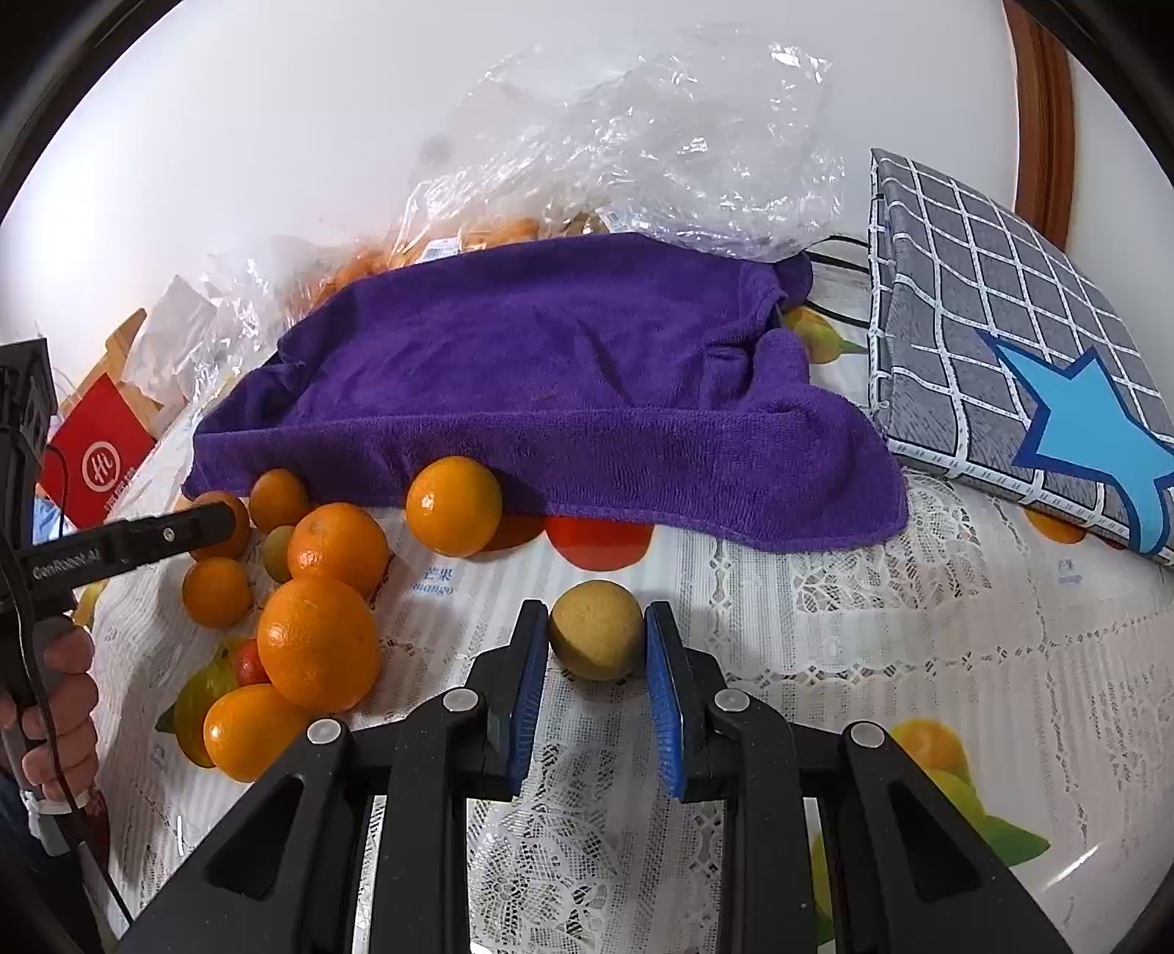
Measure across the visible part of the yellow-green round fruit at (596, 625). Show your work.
Actual span ≈ 2.7 cm
Opposite edges: (596, 580), (596, 682)
Span in the image = 682 - 580 = 102 px
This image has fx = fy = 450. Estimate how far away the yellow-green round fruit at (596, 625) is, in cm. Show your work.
Distance from the camera = focal length × actual span / span in the image = 450 × 2.7 / 102 = 11.9 cm
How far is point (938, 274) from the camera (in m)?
0.187
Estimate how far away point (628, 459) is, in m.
0.143
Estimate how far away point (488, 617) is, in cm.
14.2
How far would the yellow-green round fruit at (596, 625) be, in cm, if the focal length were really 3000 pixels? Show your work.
Distance from the camera = focal length × actual span / span in the image = 3000 × 2.7 / 102 = 79.4 cm
